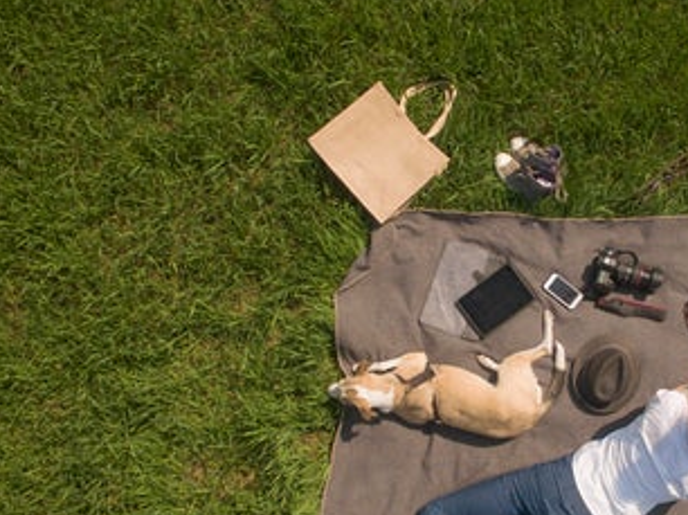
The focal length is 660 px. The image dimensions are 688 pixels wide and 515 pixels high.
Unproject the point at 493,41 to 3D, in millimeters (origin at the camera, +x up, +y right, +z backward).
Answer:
(1544, 1095, -4745)

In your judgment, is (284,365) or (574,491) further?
(284,365)

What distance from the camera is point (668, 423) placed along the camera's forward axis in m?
3.35

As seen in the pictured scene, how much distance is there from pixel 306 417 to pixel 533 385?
64.9 inches

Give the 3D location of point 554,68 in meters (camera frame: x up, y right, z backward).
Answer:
(1.35, 1.52, -4.63)

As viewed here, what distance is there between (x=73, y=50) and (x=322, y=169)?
2.07 m

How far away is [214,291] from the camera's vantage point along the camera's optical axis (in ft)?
16.6

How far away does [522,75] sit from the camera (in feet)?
15.3

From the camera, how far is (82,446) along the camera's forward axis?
5036 mm

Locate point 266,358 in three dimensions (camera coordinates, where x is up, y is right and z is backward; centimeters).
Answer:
(-73, -51, -487)

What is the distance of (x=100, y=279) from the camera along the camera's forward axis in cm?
525

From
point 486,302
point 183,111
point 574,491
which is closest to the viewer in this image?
point 574,491

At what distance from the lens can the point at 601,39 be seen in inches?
180

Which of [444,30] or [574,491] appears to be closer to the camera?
[574,491]

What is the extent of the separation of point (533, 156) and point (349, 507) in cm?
272

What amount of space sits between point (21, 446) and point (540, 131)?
4.30 meters

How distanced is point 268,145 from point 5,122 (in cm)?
195

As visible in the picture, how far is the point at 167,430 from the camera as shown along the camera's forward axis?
495cm

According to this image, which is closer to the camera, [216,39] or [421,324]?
[421,324]

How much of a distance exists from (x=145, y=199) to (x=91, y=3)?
61.0 inches

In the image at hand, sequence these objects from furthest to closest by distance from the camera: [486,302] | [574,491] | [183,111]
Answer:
1. [183,111]
2. [486,302]
3. [574,491]

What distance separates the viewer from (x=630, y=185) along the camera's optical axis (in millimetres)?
4369

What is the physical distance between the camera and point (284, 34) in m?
5.22
